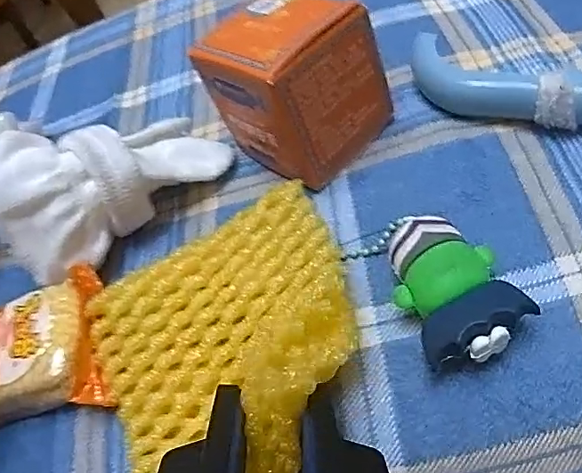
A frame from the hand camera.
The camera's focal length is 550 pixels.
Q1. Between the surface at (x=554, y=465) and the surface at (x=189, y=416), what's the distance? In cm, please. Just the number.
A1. 9.1

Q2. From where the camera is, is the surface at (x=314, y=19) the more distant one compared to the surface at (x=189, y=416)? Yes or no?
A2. yes

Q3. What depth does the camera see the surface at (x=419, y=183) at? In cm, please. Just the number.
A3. 17.6

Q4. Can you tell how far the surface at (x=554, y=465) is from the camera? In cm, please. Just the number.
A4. 11.2

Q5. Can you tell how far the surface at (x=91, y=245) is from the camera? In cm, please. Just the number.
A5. 17.8

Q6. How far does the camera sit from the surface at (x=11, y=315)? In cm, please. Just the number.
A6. 16.5

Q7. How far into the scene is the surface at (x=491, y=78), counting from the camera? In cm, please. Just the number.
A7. 17.3

